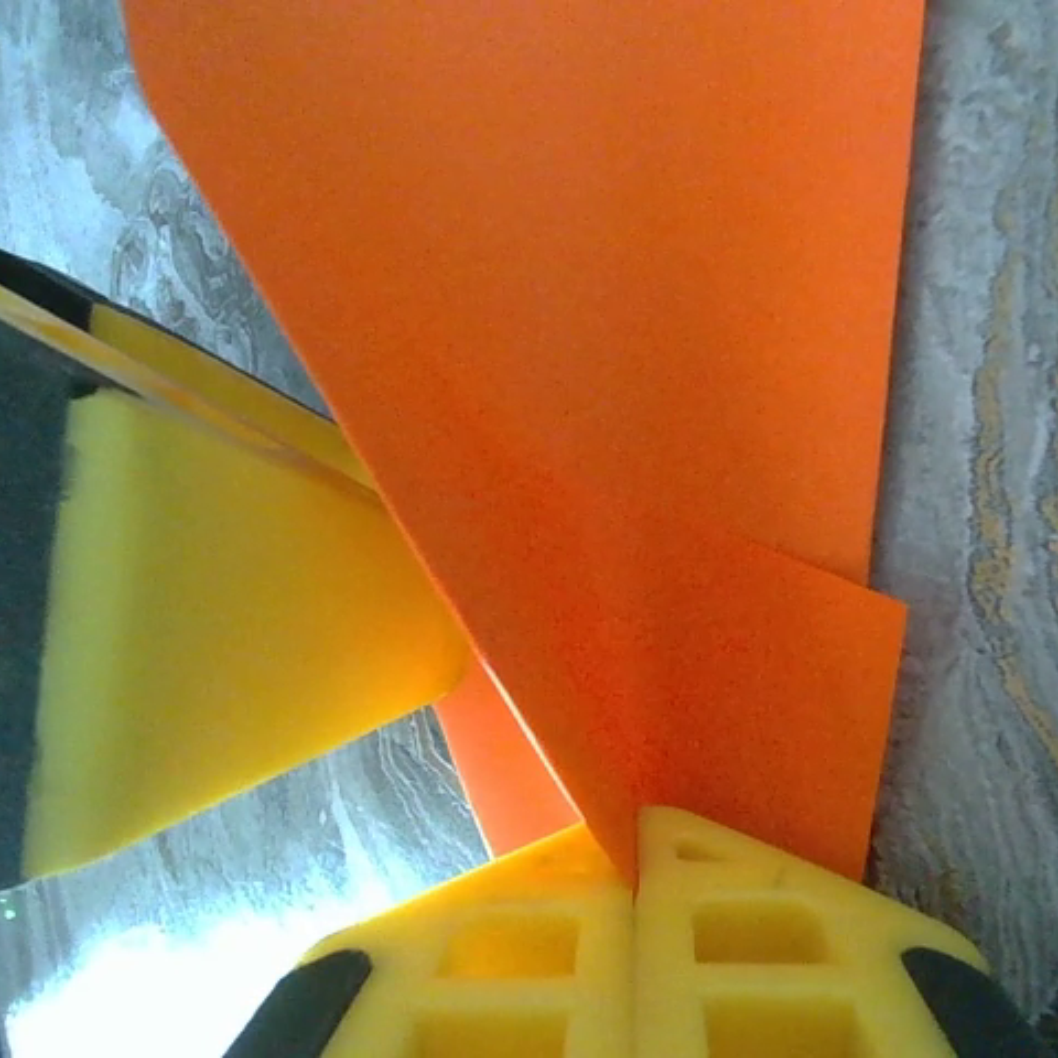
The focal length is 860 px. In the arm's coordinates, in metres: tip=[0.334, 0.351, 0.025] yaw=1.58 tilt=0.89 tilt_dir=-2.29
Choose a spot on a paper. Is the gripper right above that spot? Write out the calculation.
Paper: at (624, 331)
Spot straight below the gripper: (675, 843)
Error right in the image ≈ 0.008 m (measured in the arm's xy plane; from this camera angle, the point appears left of the landing spot)
Error up in the image ≈ 0.054 m
Image right, in the arm's axes = (cos(yaw), sin(yaw)) = (cos(1.58), sin(1.58)) = (-0.009, 1.000)
Image up, in the arm's axes = (-sin(yaw), cos(yaw)) = (-1.000, -0.009)
Move = error right × image right + error up × image up = 0.008 × (-0.009, 1.000) + 0.054 × (-1.000, -0.009) = (-0.054, 0.008) m
Goal = tip + move = (0.334, 0.351) + (-0.054, 0.008) = (0.280, 0.359) m
Length of the move = √((-0.054)² + 0.008²) = 0.055 m
Lined up (within 0.02 m)? 0.055 ≥ 0.02, so no
